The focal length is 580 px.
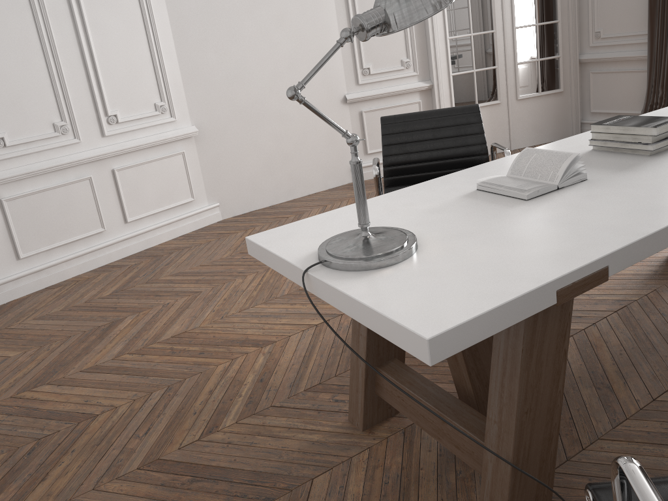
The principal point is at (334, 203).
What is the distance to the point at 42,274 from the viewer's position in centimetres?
384

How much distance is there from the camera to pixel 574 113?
5856 mm

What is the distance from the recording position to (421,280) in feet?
4.36

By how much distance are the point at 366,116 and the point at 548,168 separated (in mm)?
3544

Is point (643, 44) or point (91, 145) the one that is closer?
point (91, 145)

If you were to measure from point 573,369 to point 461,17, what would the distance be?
12.9 feet

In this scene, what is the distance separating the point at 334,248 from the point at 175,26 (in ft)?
11.3

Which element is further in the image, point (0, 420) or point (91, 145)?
point (91, 145)

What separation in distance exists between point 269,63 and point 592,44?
3.19m

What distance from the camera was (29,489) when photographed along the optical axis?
1.96 m

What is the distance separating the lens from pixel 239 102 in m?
4.75

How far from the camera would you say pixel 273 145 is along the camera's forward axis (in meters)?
4.97

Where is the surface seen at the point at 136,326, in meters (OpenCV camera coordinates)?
(-1.06, 0.66, 3.08)

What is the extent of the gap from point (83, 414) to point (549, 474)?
70.8 inches

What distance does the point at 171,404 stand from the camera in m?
2.33

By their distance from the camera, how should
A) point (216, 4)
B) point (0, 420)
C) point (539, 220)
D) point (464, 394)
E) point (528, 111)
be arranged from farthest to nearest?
point (528, 111)
point (216, 4)
point (0, 420)
point (464, 394)
point (539, 220)

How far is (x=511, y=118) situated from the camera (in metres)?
5.68

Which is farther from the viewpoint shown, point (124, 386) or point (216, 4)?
point (216, 4)

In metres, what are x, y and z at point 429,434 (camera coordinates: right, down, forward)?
(0.29, 0.70, 1.75)

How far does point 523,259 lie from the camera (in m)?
1.36

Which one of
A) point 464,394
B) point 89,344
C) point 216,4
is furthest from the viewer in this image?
point 216,4

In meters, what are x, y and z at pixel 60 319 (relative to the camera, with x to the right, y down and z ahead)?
(-1.57, 0.67, 3.32)

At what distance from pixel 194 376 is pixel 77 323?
1091 mm
